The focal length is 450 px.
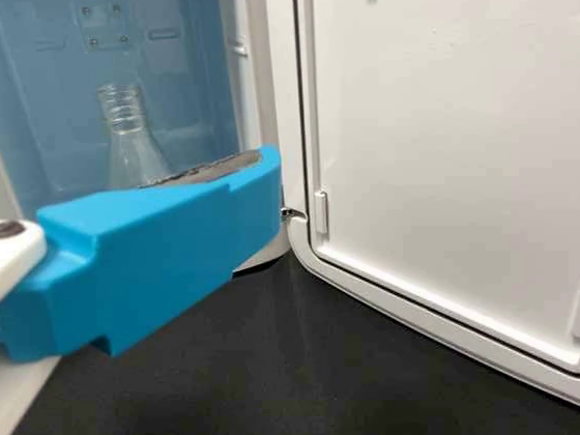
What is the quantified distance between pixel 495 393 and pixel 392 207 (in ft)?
0.417

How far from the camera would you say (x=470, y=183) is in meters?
0.252

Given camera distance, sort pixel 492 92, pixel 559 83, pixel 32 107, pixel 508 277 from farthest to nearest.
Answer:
pixel 32 107 → pixel 508 277 → pixel 492 92 → pixel 559 83

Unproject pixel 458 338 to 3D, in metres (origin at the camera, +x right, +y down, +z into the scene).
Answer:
(0.107, 0.077, 0.289)

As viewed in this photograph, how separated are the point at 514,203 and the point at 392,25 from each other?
0.118 m

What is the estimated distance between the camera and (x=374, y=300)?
33.6 cm

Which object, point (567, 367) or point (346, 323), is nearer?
point (567, 367)

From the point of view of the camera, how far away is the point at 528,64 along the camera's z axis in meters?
0.210

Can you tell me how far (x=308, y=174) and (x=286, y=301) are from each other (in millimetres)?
106

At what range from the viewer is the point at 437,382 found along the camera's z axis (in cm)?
28.1

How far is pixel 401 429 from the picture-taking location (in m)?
0.256

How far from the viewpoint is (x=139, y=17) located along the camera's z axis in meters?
0.480

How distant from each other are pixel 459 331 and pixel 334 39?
20.1 centimetres

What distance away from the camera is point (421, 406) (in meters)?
0.268

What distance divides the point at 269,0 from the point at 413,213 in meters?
0.174

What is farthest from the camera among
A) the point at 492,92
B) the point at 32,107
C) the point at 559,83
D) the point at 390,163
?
the point at 32,107

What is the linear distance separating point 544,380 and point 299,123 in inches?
8.78

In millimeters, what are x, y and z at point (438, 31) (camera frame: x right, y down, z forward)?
(77, -96, 236)

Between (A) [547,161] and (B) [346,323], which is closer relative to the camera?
(A) [547,161]

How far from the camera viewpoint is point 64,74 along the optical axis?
48.0cm

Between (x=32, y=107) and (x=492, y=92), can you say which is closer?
(x=492, y=92)

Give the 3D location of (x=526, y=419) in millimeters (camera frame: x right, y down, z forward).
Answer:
(132, 113, 253)

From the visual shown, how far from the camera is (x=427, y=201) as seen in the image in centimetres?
27.8
